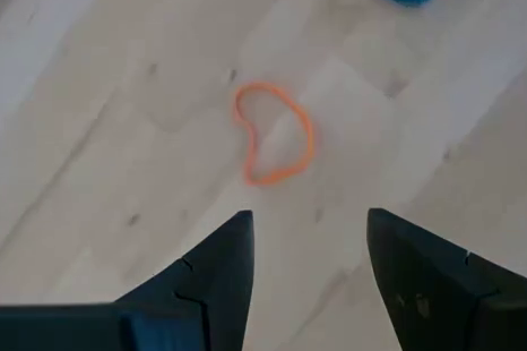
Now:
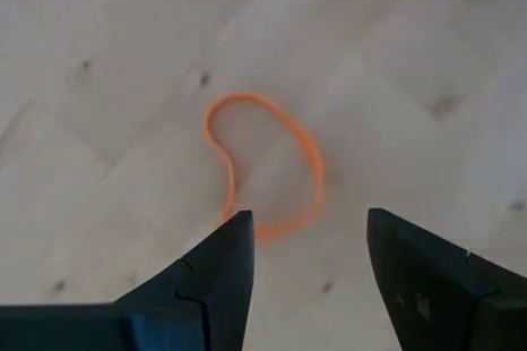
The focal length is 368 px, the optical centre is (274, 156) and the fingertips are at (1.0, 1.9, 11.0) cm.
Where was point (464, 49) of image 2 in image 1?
[406, 51]
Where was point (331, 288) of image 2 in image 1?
[322, 214]
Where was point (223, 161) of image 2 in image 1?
[246, 130]
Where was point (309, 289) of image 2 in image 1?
[305, 216]
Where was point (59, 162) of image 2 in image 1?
[133, 133]
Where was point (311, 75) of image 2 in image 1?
[305, 69]
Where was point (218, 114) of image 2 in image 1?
[243, 98]
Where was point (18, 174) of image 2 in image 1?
[106, 142]
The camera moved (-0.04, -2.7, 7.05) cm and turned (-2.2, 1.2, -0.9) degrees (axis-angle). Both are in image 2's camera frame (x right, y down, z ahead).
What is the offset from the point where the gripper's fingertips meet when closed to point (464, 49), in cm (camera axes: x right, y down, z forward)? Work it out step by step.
Match in image 1: (406, 51)
Lens distortion: small
Corrected for the turn = (406, 51) rotated by (2.2, -1.2, 0.9) degrees = (401, 38)
Parallax in x = 401 − 464 = -63 px
Pixels from centre = 401 − 274 = 127 px
Depth = (focal length × move right − pixels from centre × move ahead) / parallax = (368 × (-0.04) − 127 × 7.05) / (-63) = (-14.72 − 895.35) / (-63) = -910.07 / (-63) = 14.4 cm
Right of the camera = (x − centre x) × depth / focal length = (464 − 274) × 14.4 / 368 = 7.4 cm
Down from the camera = (y − centre y) × depth / focal length = (49 − 156) × 14.4 / 368 = -4.2 cm
Offset = (right, down, depth) − fingertips = (7.4, -4.2, 14.4) − (1.0, 1.9, 11.0) = (6.4, -6.1, 3.4) cm
Between the fingers? no
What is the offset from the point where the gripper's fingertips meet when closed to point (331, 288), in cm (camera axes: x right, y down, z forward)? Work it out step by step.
Match in image 1: (322, 214)
Lens distortion: small
Corrected for the turn = (322, 214) rotated by (2.2, -1.2, 0.9) degrees = (313, 200)
Parallax in y = 200 − 288 = -88 px
Pixels from centre = 200 − 156 = 44 px
Depth = (focal length × move down − pixels from centre × move ahead) / parallax = (368 × (-2.7) − 44 × 7.05) / (-88) = (-993.6 − 310.2) / (-88) = -1303.8 / (-88) = 14.8 cm
Right of the camera = (x − centre x) × depth / focal length = (331 − 274) × 14.8 / 368 = 2.3 cm
Down from the camera = (y − centre y) × depth / focal length = (288 − 156) × 14.8 / 368 = 5.3 cm
Offset = (right, down, depth) − fingertips = (2.3, 5.3, 14.8) − (1.0, 1.9, 11.0) = (1.3, 3.4, 3.8) cm
Between the fingers? no
